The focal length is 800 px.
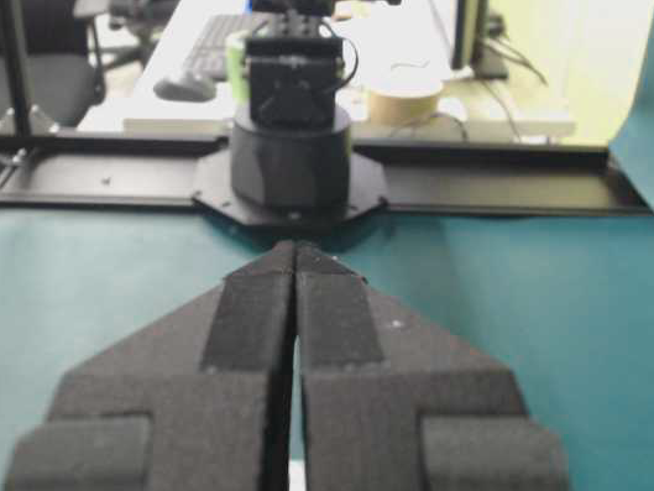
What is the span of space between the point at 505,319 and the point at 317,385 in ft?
1.57

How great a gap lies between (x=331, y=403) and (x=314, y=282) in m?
0.04

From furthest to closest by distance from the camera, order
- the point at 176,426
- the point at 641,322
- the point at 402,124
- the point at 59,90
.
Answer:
the point at 59,90 → the point at 402,124 → the point at 641,322 → the point at 176,426

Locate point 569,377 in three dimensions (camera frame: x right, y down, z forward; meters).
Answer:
(0.150, 0.082, 0.502)

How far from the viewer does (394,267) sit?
607 mm

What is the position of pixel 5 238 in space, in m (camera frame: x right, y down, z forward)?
(-0.256, -0.006, 0.635)

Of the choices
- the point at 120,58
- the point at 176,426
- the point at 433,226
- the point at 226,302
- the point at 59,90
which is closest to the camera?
the point at 176,426

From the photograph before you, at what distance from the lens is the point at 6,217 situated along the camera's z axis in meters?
0.67

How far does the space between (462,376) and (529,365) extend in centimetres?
43.9

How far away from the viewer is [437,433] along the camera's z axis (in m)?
0.08

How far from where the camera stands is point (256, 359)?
9.9 cm

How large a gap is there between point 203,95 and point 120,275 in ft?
1.50

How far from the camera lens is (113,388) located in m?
0.09

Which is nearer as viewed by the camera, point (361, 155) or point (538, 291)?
point (538, 291)

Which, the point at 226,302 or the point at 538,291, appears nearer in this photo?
the point at 226,302

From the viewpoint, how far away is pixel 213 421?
3.23 inches

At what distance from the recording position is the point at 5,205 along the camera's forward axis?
0.68 m

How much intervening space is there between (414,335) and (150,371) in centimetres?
3.5

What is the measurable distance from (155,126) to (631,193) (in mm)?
536

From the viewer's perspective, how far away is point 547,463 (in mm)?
79

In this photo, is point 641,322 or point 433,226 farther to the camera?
point 433,226

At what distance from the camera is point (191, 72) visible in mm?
1046

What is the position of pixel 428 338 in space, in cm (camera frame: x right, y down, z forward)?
(1.3, 1.2, 10.5)
